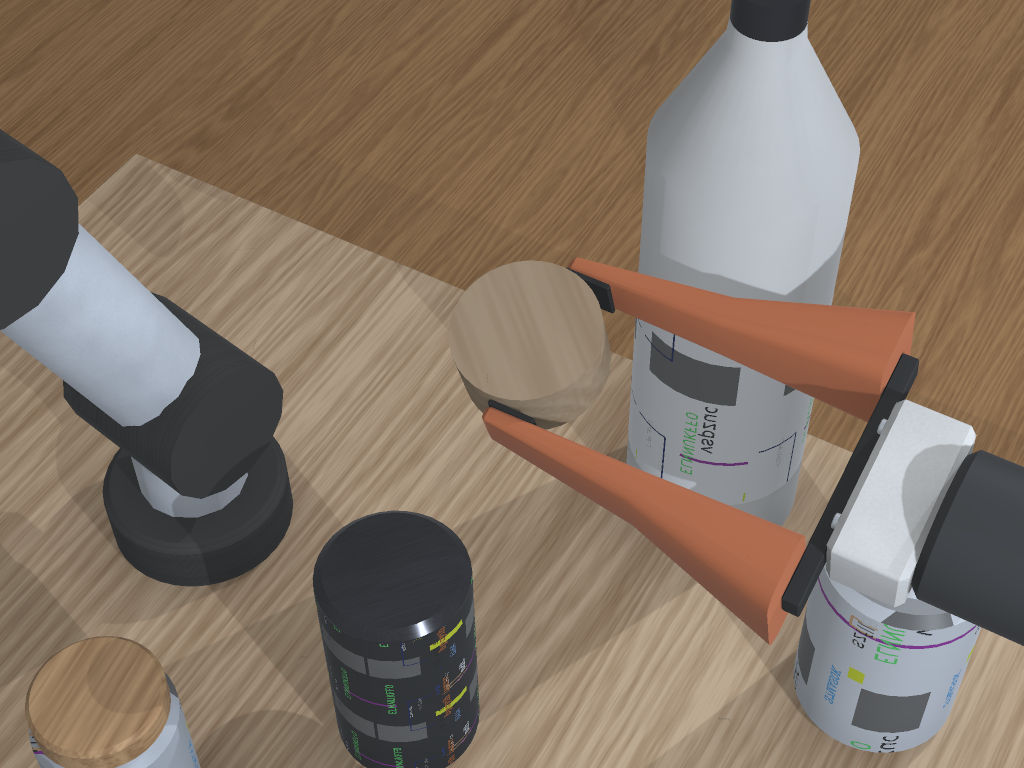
- the jar seen at x=107, y=709 or the spot at x=29, y=15 nearer to camera
= jar seen at x=107, y=709
- Distance of the can seen at x=399, y=639 from the lens? In cm, please. Round it. Just the number.
= 67
- How far does the camera sit from the cylinder seen at x=531, y=342? In cm, please. Round it. Just the number.
= 54
- How far apart are the spot at x=800, y=289 and the spot at x=193, y=333 in real space, point to point? In cm, please. Round it. Just the number.
= 28
- Ranking the spot at x=800, y=289 and the spot at x=815, y=412 by distance from the camera, which comes out farther?
= spot at x=815, y=412
- Hey, which is nearer the camera, the spot at x=283, y=420 or the spot at x=193, y=333?
= spot at x=193, y=333
